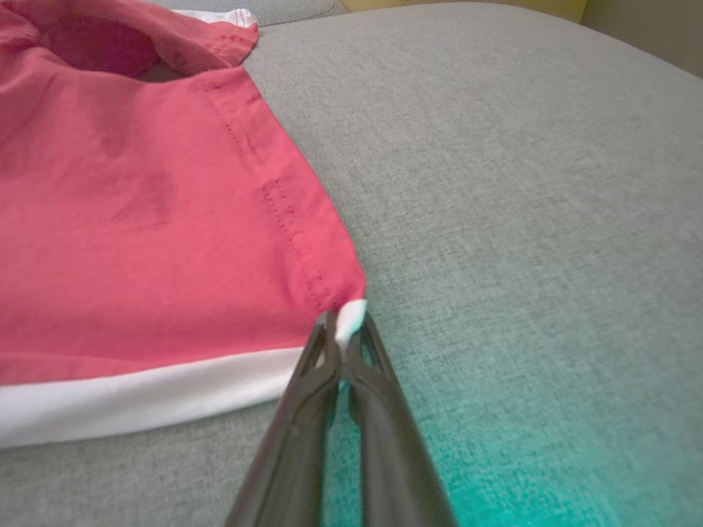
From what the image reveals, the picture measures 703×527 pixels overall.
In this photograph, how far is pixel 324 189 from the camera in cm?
14.0

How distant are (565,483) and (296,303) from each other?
8.1 cm

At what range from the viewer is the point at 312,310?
0.334 feet

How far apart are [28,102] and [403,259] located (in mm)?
147

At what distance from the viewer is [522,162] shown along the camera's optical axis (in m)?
0.153

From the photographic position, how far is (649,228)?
0.426 ft

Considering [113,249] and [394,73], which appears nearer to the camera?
[113,249]

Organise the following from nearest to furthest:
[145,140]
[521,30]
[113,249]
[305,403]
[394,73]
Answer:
[305,403] < [113,249] < [145,140] < [394,73] < [521,30]

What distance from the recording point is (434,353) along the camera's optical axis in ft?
0.327

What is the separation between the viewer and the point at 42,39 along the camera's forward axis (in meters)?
0.151

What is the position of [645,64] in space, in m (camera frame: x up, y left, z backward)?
(0.127, -0.188, -0.239)

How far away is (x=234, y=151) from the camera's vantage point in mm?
136

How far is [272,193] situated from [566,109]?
0.153m

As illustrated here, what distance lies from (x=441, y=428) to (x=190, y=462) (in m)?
0.062

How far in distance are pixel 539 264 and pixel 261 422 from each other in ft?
0.321

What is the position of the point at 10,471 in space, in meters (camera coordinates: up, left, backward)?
(-0.050, 0.083, -0.078)

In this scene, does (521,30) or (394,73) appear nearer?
(394,73)

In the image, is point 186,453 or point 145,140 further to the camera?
point 145,140

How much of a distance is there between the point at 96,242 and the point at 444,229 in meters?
0.114

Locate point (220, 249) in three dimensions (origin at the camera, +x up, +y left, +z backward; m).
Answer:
(0.004, 0.041, -0.112)

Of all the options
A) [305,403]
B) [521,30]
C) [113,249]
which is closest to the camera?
[305,403]

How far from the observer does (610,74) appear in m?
0.218

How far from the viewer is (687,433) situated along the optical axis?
0.088m
